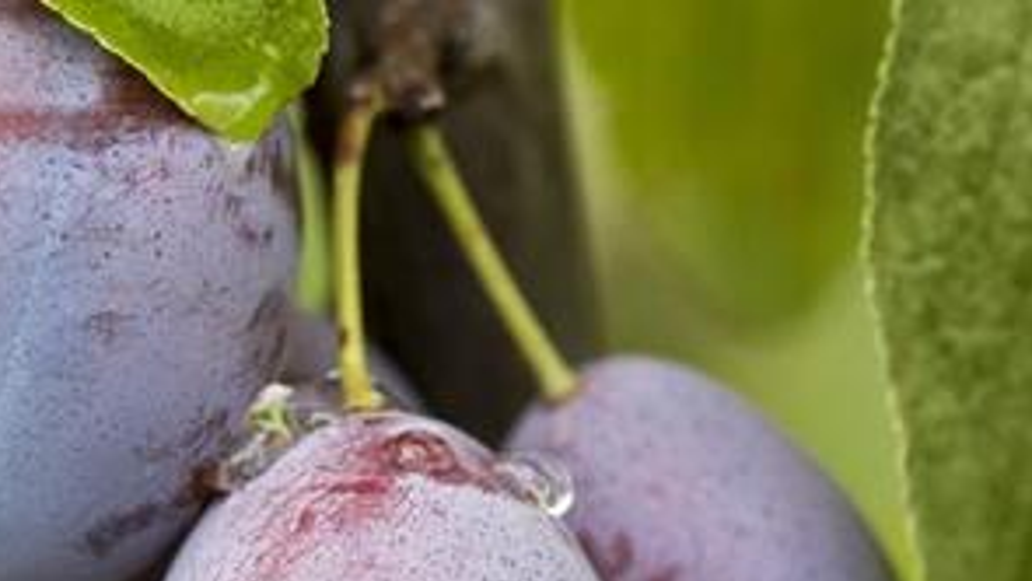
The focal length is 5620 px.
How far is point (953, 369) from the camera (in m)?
0.380
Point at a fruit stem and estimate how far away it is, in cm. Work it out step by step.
Pixel: (351, 250)
Opposite edges: (351, 411), (355, 92)
Size in the image = √((355 - 351)² + (411 - 92)²) = 319 px
Real size ≈ 2.1 cm
Distance from the camera = focal length · real size / size in the image = 5620 · 2.1 / 319 = 37.0 cm
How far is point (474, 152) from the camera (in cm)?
39.3
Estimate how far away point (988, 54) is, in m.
0.373
